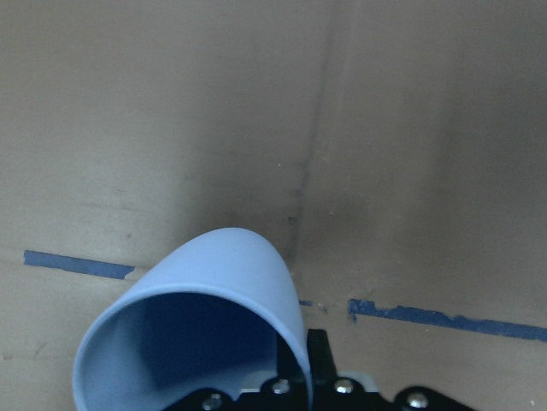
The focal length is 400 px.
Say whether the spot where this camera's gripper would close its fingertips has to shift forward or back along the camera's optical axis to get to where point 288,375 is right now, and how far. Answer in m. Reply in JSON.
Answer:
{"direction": "back", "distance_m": 0.039}

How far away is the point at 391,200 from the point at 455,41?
0.111 m

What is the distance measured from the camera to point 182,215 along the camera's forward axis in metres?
0.266

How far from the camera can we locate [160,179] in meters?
0.263

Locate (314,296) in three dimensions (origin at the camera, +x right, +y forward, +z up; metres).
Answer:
(0.026, 0.272, -0.063)

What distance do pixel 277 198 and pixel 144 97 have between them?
109 mm

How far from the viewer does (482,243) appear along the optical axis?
270 mm

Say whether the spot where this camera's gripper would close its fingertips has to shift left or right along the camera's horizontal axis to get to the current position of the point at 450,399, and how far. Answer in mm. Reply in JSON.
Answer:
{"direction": "right", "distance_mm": 35}

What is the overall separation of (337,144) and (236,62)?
0.278ft

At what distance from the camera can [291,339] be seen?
13.3cm

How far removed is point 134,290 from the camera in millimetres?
146

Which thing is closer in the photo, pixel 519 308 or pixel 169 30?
pixel 169 30

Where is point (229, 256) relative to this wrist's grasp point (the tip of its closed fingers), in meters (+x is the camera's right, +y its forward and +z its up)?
(-0.034, 0.020, 0.035)

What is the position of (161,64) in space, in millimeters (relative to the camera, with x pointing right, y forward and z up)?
(-75, 256, 91)

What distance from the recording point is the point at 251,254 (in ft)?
0.649

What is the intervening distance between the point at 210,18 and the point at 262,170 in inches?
4.05

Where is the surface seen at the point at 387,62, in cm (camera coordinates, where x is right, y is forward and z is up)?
(7.2, 25.8, 9.3)

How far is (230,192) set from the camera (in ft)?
0.868

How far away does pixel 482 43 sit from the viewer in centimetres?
25.8

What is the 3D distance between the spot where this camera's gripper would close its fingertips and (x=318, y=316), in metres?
0.116

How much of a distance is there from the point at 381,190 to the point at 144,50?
7.08 inches

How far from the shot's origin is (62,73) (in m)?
0.256

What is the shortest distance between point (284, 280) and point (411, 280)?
0.114 meters
